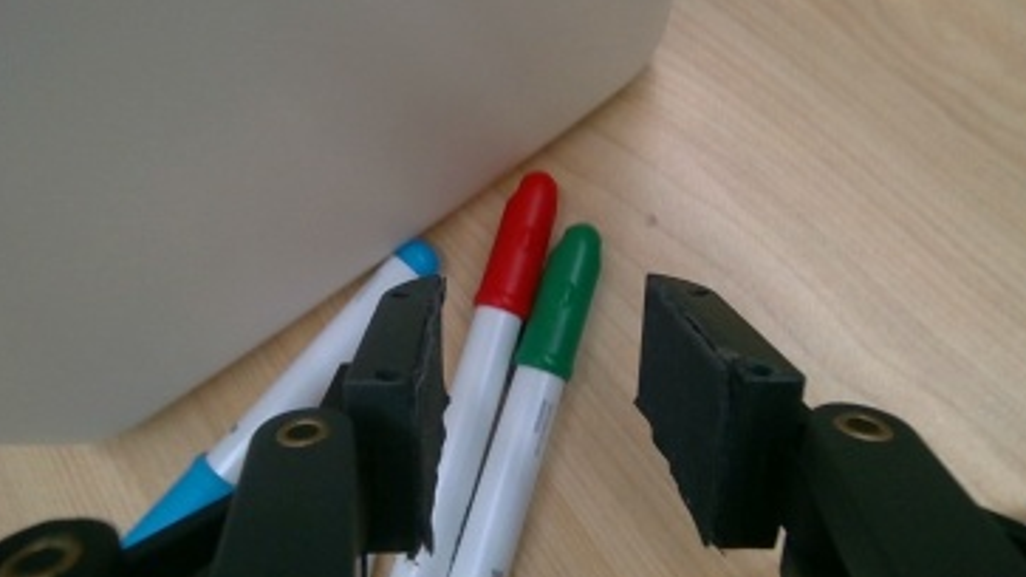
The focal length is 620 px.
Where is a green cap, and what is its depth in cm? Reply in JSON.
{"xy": [572, 264], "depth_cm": 18.0}
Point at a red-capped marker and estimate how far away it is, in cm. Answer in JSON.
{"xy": [507, 292], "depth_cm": 18.0}
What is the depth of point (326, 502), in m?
0.058
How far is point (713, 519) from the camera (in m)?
0.076
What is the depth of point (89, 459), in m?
0.194
